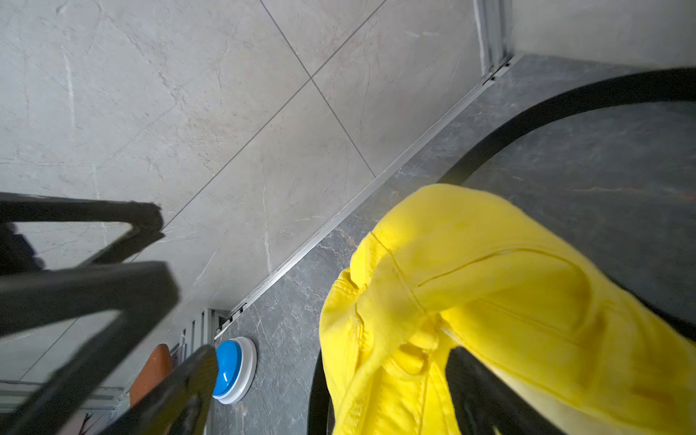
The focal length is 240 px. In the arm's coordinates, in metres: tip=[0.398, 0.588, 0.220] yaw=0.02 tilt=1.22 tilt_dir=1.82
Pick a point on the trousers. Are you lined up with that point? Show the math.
Trousers: pixel (489, 264)
Going straight down, the gripper lands at: (426, 393)
Gap right in the image: about 0.065 m
Gap up in the image: about 0.053 m
Image right, in the arm's axes = (cos(yaw), sin(yaw)) = (cos(0.02), sin(0.02)) = (1.000, 0.020)
Image up, in the arm's axes = (-sin(yaw), cos(yaw)) = (-0.020, 1.000)
Move = gap right * image right + gap up * image up = 0.065 * (1.000, 0.020) + 0.053 * (-0.020, 1.000) = (0.064, 0.054) m
Goal = tip + move = (0.398, 0.588) + (0.064, 0.054) = (0.462, 0.642) m
Length of the move = sqrt(0.064^2 + 0.054^2) = 0.084 m
Lined up (within 0.02 m)? 0.084 >= 0.02, so no
